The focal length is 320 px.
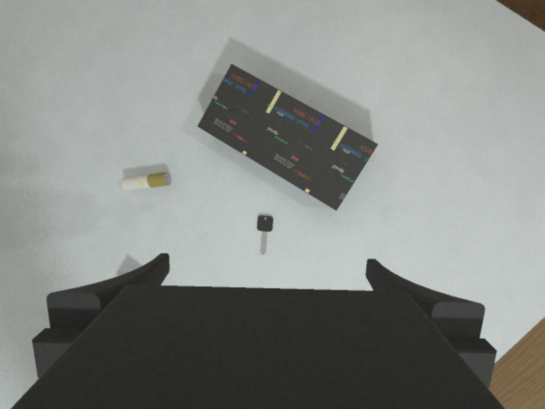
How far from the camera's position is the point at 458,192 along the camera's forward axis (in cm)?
36.4

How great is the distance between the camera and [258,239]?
415 millimetres

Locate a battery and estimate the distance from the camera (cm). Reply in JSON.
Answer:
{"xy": [146, 181], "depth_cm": 42.9}

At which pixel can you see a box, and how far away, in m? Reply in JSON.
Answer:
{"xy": [287, 136], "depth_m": 0.361}

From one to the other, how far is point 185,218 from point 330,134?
22.4 cm

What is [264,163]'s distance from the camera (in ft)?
1.205

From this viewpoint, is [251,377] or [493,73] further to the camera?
[493,73]

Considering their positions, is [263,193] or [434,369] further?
[263,193]

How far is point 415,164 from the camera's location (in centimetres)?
37.3

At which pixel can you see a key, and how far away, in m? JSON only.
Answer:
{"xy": [265, 228], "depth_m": 0.410}

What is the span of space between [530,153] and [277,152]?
274 millimetres

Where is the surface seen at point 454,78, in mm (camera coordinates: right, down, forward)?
(206, -142, 364)

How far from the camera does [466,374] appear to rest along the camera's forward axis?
4.9cm

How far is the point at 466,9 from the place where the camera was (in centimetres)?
36.0

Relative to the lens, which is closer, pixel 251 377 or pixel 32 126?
pixel 251 377

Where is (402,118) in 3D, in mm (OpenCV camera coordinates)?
(152, -101, 376)

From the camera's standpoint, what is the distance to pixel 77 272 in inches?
18.75

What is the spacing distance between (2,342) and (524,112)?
78.6 centimetres

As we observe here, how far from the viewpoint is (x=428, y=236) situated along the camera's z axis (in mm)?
371

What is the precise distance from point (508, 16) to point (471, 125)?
122 mm
